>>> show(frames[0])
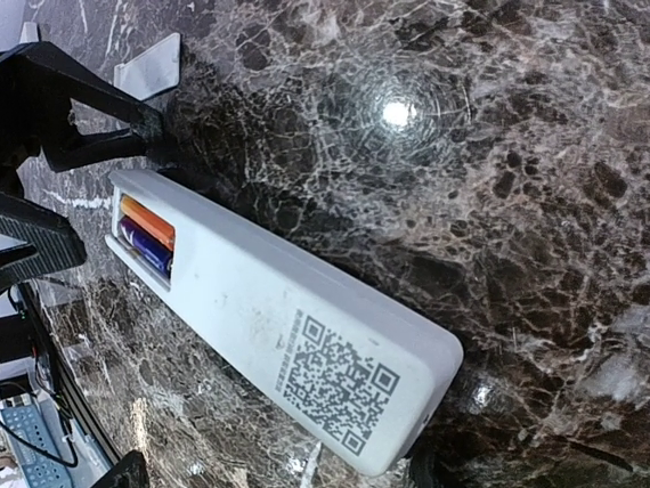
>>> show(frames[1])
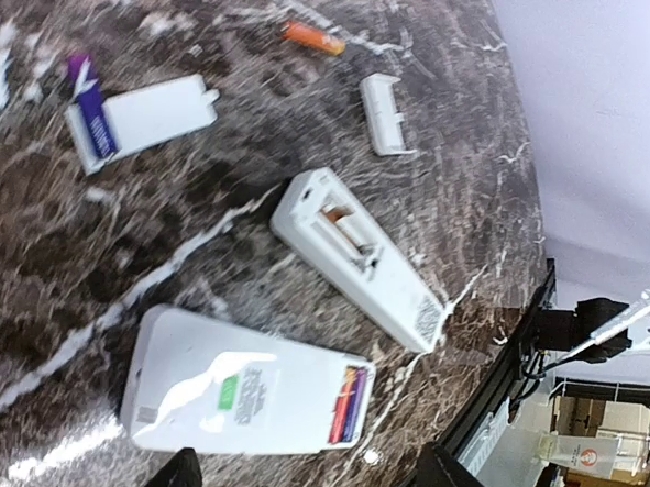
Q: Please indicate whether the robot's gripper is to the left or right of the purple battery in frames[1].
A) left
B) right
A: B)
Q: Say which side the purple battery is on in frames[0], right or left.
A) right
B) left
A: B)
